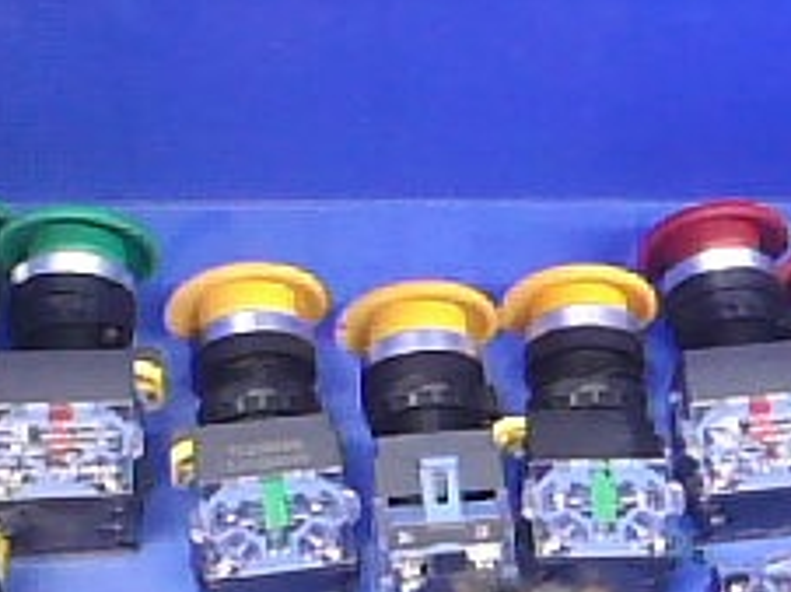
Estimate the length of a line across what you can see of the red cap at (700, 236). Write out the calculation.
True span ≈ 3.5 cm
Edges: (642, 247), (787, 221)
Span in pixels = √((787 − 642)² + (247 − 221)²) = 147 px
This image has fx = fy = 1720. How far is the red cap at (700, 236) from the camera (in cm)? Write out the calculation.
Depth = focal length × true span / span in pixels = 1720 × 3.5 / 147 = 41.0 cm
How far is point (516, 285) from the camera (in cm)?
43.7
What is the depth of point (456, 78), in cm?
41.3
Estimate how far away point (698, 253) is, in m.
0.415
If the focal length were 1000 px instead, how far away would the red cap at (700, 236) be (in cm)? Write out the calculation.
Depth = focal length × true span / span in pixels = 1000 × 3.5 / 147 = 23.8 cm
